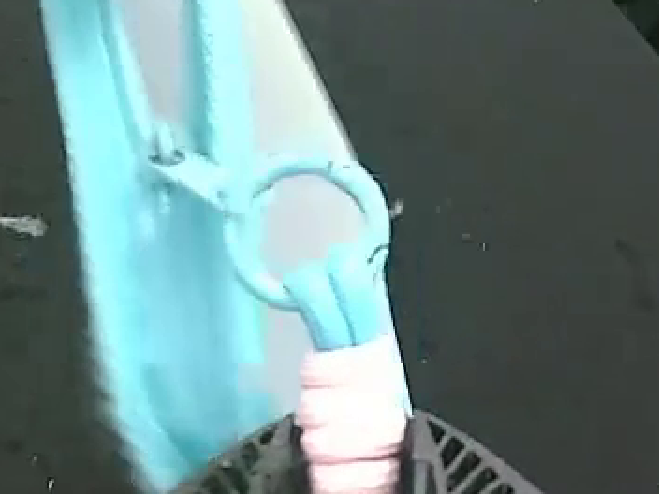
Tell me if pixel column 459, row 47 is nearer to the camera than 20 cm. no
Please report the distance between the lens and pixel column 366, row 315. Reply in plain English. Estimated at 13.0 cm.
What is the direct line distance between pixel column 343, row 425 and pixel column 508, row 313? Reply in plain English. Somewhere around 24.1 cm.
